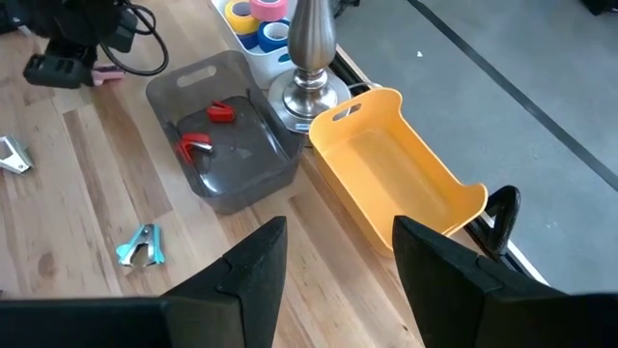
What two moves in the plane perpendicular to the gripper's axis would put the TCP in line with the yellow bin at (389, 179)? 94 millimetres right and 106 millimetres down
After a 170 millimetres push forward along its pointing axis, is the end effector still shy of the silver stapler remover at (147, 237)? yes
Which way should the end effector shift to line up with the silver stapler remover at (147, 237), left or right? left
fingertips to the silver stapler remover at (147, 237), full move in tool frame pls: 216 millimetres left, 149 millimetres down and 232 millimetres forward
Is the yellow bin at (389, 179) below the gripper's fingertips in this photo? no
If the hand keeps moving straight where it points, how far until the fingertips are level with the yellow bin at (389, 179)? approx. 316 millimetres
